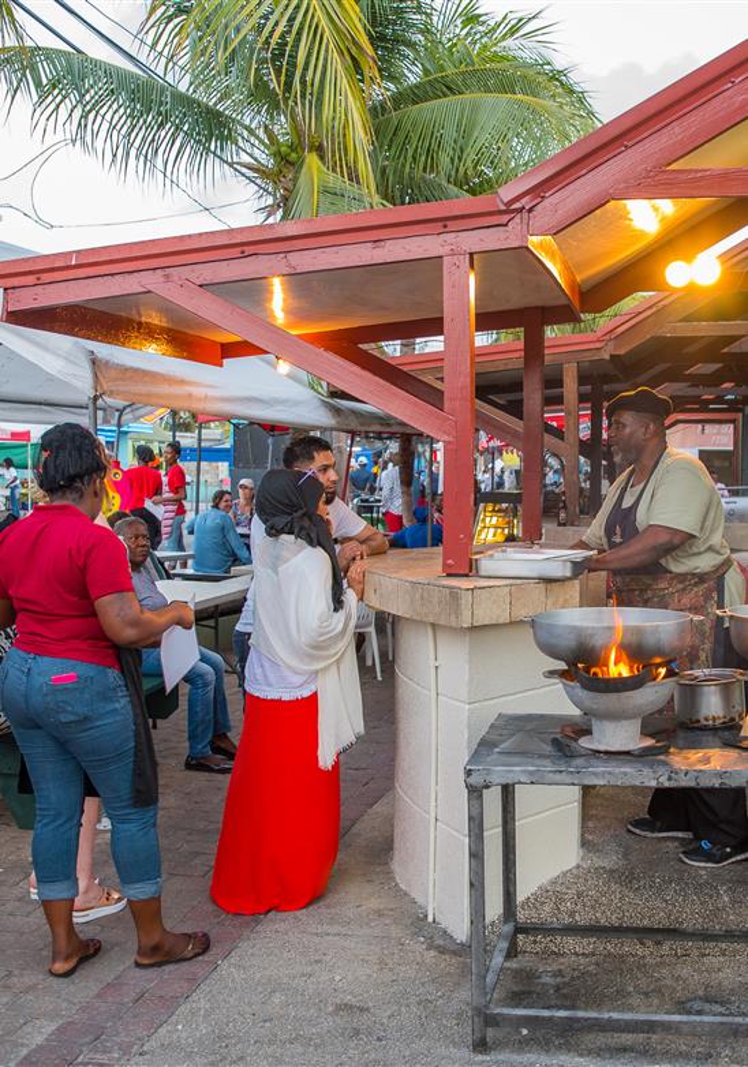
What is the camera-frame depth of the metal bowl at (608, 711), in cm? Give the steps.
Edge pixels: (557, 680), (675, 680)
True size across the view ≈ 32.9 cm
Size in the image = 675 - 557 = 118 px
Focal length ≈ 1030 px
Depth = focal length × true size / size in the image = 1030 × 32.9 / 118 = 287.2 cm
